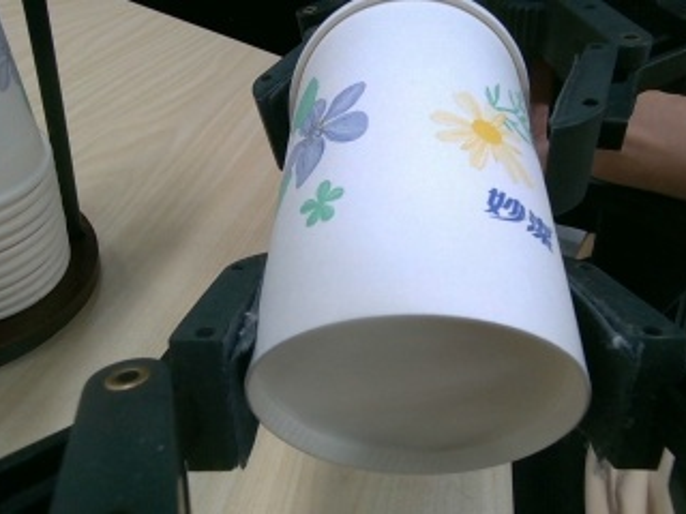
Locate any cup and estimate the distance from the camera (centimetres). x=412, y=247, 5.6 cm
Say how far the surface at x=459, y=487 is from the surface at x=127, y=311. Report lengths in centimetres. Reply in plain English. About 15.8 cm, straight-line.
